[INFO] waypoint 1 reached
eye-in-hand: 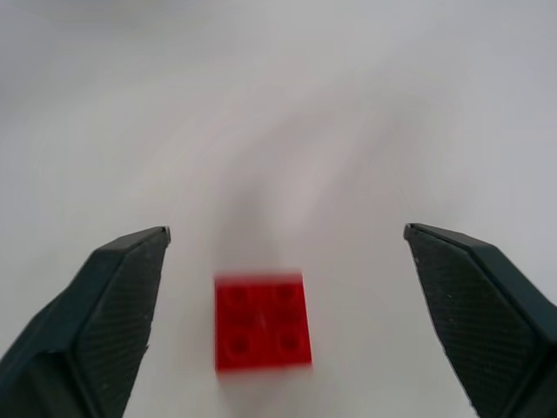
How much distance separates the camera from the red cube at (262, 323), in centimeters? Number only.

11.8

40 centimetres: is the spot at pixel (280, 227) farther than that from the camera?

No

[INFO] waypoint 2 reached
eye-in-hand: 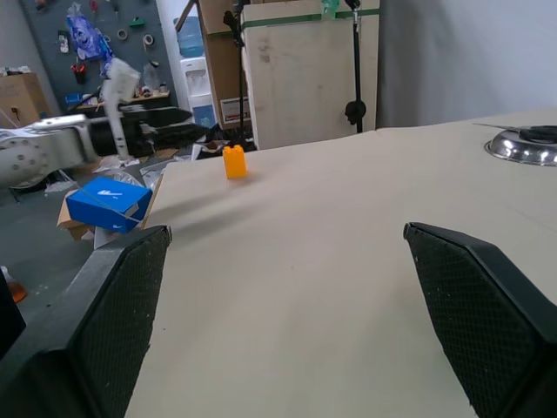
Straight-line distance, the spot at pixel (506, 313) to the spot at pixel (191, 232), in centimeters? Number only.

36.1

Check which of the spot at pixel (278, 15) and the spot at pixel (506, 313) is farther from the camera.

spot at pixel (278, 15)

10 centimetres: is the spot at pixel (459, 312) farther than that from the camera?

No

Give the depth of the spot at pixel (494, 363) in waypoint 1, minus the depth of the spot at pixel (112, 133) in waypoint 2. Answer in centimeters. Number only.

-33.7

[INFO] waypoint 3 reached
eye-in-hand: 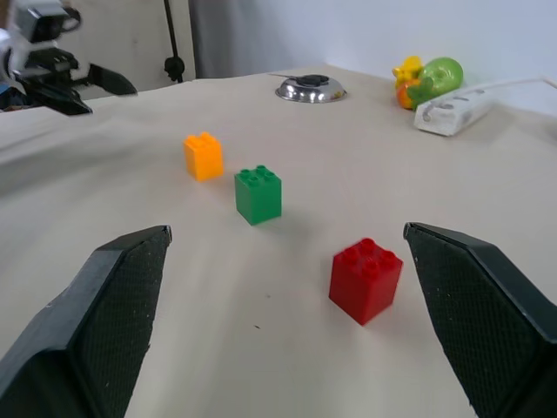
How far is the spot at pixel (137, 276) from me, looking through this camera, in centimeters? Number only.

7.8

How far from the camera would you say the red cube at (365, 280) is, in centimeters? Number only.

20.5

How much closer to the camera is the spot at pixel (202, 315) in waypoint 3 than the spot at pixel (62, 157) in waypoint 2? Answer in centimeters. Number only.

16.5

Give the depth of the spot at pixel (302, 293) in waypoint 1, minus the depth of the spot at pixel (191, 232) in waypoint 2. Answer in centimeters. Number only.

-27.3

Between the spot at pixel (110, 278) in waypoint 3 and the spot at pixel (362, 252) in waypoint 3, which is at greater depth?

spot at pixel (362, 252) in waypoint 3

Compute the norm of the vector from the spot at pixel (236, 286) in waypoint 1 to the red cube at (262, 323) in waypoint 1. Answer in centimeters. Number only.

1.6

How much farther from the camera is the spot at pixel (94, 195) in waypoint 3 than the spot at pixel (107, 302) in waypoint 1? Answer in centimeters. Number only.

29.4

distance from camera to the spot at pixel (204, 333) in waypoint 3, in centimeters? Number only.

21.4

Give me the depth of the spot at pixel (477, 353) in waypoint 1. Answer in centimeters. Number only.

7.0

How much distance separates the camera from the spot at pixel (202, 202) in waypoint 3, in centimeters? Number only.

34.5

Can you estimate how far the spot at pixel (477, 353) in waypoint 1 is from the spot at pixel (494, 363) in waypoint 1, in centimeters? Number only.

0.5

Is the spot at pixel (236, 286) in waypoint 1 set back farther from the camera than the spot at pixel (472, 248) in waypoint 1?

Yes

